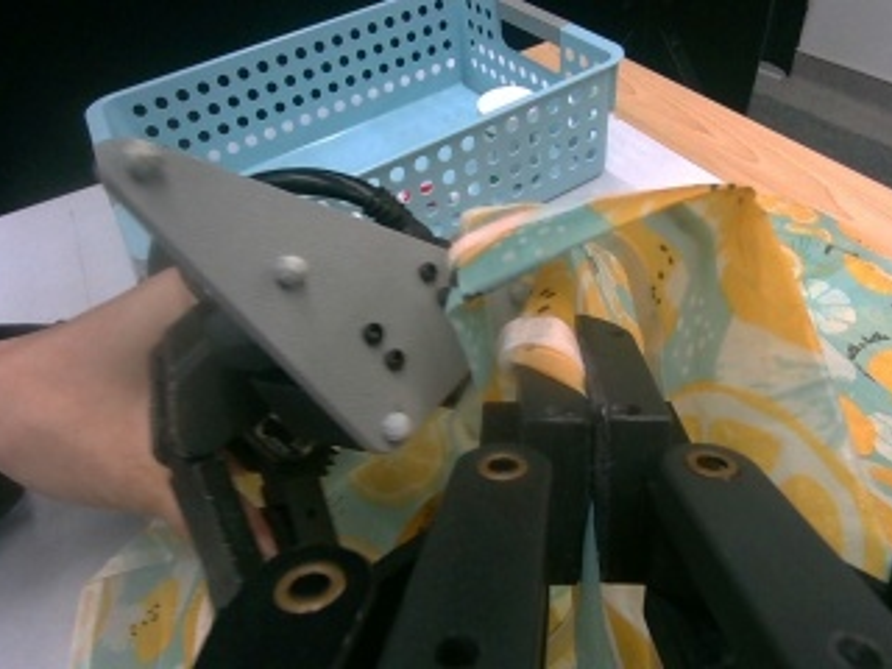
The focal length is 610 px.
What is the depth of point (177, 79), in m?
0.415
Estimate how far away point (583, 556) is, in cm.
8.2
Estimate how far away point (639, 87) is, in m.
0.539
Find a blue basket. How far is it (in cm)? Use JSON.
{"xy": [349, 96], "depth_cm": 48.6}
